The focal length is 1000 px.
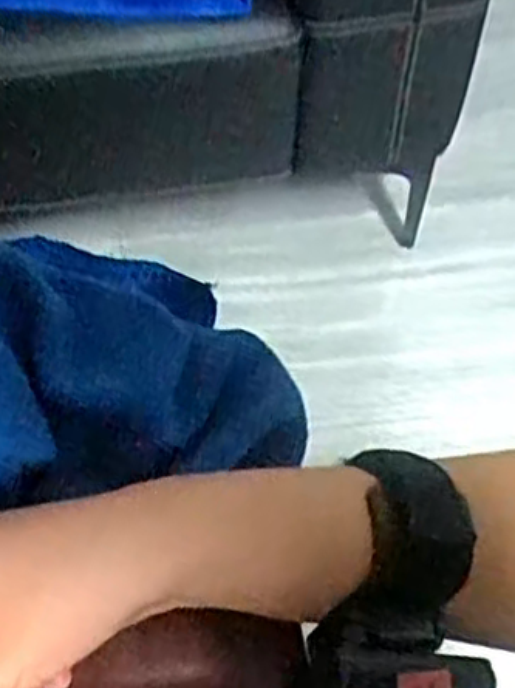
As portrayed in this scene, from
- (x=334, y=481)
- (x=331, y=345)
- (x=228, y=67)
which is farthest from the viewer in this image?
(x=331, y=345)

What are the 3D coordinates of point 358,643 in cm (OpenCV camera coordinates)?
(3.4, 9.9, 32.6)

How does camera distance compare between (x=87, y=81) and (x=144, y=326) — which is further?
(x=87, y=81)

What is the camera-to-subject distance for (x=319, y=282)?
1.507 m

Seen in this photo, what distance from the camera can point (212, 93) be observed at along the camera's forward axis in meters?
1.390

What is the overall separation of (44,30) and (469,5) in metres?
0.530

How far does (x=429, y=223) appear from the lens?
1.626m

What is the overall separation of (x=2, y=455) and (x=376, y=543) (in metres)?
0.134

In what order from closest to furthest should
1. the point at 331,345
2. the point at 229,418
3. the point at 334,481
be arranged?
1. the point at 334,481
2. the point at 229,418
3. the point at 331,345

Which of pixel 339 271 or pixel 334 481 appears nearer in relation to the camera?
pixel 334 481

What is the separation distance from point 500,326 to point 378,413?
0.293m

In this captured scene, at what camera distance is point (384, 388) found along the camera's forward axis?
4.515ft

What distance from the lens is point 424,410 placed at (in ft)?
4.511

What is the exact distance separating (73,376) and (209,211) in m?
1.197

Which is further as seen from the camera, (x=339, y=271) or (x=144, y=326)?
(x=339, y=271)

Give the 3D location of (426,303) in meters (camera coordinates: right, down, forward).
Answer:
(0.243, -0.053, 1.526)

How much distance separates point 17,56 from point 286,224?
45.9 cm

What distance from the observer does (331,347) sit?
4.921 ft

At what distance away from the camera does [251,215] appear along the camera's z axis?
1546 millimetres

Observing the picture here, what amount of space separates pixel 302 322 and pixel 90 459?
1137 millimetres

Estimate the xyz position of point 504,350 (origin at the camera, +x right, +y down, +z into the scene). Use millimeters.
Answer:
(362, 15, 1543)

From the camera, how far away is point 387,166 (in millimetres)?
1607

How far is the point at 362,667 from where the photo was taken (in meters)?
0.325
